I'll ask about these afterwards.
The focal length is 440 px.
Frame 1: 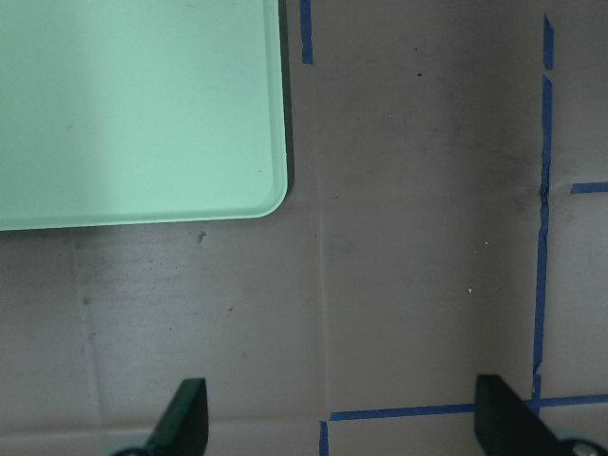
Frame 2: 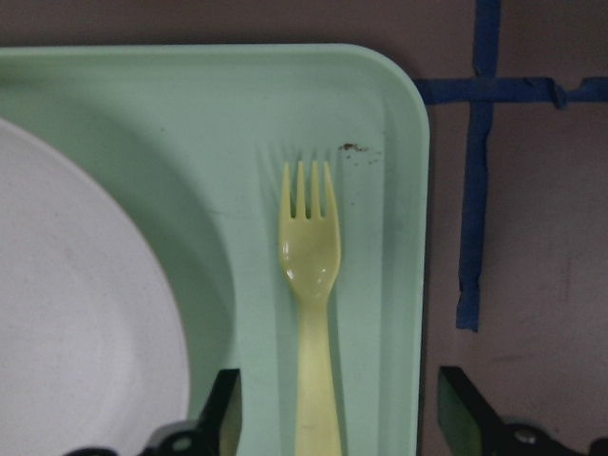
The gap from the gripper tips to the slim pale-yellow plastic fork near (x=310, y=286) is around 43 millimetres.
